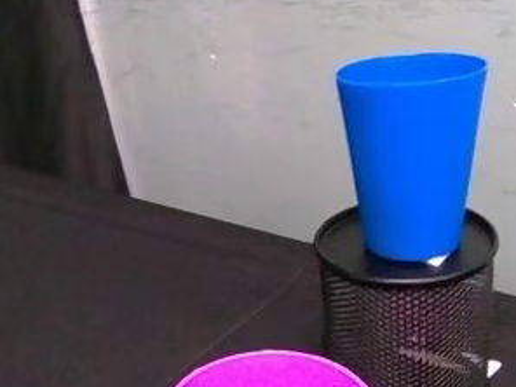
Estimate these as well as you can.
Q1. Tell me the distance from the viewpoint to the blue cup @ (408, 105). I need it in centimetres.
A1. ~26.8cm

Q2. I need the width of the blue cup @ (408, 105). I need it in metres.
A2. ~0.050m

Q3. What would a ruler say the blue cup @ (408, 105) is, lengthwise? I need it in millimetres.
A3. ~97mm

